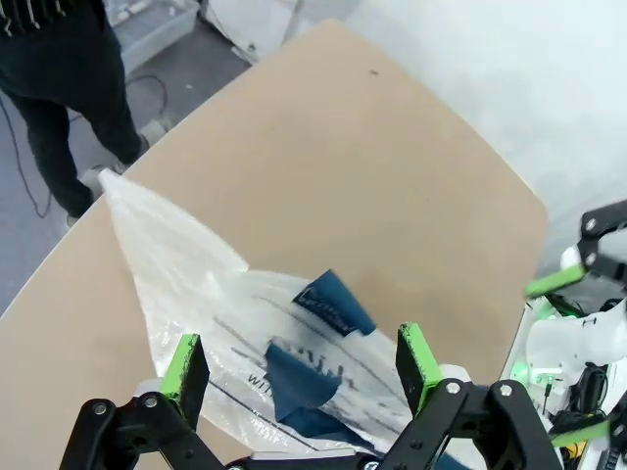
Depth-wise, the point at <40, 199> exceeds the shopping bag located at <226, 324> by 756 mm.
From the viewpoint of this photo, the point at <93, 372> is 321 mm away.
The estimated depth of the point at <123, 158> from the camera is 1191 mm.
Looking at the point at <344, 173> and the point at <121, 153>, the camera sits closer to the point at <344, 173>.
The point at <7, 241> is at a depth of 1045 mm.
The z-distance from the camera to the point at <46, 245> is 1101 mm.
